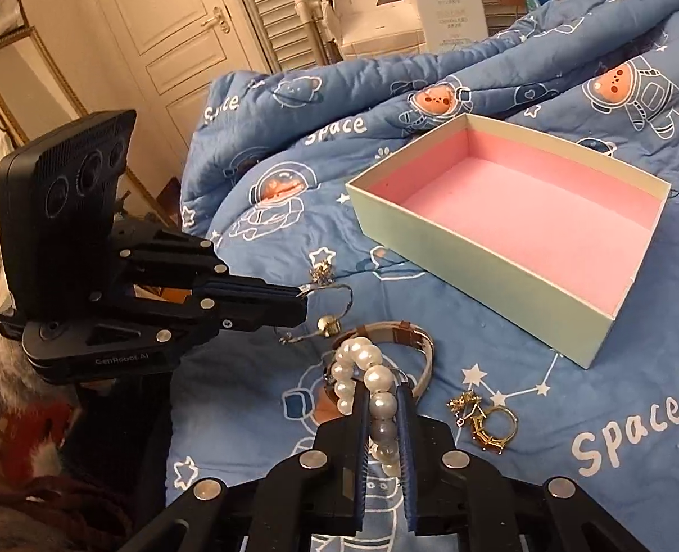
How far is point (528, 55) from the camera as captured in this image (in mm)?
268

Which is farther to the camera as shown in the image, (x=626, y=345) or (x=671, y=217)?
(x=671, y=217)

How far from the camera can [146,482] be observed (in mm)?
185

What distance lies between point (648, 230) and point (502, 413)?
19.6 cm

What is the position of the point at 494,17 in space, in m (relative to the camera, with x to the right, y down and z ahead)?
(0.586, -1.085, 1.018)

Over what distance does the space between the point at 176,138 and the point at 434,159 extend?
7.734ft

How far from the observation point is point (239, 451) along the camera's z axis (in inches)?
6.98

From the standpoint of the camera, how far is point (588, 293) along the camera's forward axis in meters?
0.180

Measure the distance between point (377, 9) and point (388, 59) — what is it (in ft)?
3.443

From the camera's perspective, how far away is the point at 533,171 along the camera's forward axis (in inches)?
10.40

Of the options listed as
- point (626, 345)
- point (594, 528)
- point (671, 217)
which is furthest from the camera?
point (671, 217)

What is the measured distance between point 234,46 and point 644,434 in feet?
7.626

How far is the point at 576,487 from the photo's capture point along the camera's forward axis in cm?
5.4

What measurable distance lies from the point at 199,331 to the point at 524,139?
0.283 m

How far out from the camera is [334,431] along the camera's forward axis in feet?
0.301

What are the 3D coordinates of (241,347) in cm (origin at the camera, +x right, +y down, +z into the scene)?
(-7.0, 4.9, 23.4)

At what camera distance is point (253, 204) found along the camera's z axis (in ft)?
1.199

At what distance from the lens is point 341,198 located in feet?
1.040

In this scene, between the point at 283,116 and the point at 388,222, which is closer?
the point at 388,222

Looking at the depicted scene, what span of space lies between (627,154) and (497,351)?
0.258 metres

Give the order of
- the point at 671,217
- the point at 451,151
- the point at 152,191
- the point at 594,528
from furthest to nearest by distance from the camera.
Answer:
the point at 152,191 → the point at 451,151 → the point at 671,217 → the point at 594,528

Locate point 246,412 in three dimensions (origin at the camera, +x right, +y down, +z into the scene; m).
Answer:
(-0.059, 0.082, 0.196)

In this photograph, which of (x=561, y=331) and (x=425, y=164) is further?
(x=425, y=164)
